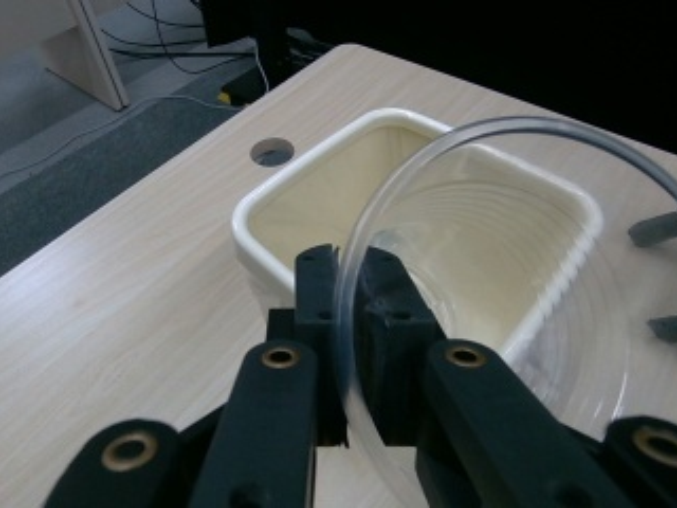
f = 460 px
**Question:** In three-dimensional space, how far apart are the spot at (x=254, y=360) and the spot at (x=117, y=144)?
**Answer:** 172.4 centimeters

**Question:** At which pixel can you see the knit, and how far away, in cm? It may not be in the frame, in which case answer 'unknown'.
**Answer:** unknown

